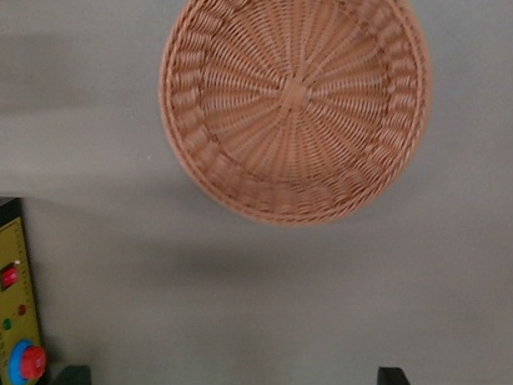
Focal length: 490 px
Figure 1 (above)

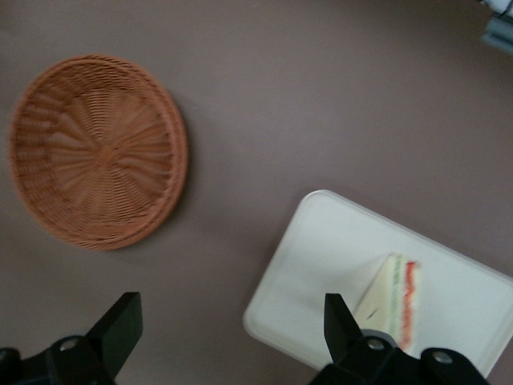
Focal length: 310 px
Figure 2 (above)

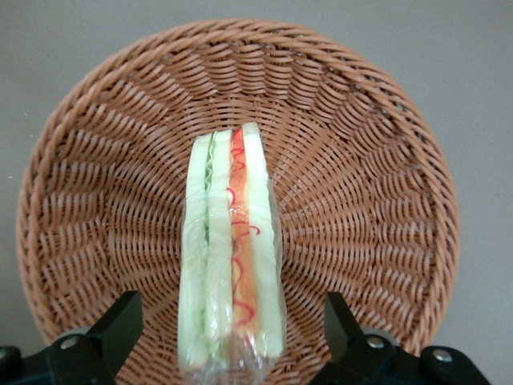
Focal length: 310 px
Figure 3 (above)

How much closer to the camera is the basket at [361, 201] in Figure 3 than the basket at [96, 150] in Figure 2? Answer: 10.6 inches.
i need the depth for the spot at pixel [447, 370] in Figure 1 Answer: About 26.2 inches.
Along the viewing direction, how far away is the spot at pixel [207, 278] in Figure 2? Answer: About 20.5 inches.
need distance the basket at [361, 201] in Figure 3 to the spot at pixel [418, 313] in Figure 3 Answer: About 3.5 inches.
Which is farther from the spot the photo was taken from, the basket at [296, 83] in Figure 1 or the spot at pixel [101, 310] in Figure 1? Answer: The spot at pixel [101, 310] in Figure 1.
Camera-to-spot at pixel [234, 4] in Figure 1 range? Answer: About 21.2 inches.
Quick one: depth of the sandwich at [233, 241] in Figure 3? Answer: About 6.0 inches.
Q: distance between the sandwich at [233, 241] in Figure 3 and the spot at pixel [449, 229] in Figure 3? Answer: About 5.7 inches.
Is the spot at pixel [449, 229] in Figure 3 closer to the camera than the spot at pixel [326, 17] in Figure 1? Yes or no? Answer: Yes.
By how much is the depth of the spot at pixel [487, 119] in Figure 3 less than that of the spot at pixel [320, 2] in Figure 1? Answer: 11.2 inches.
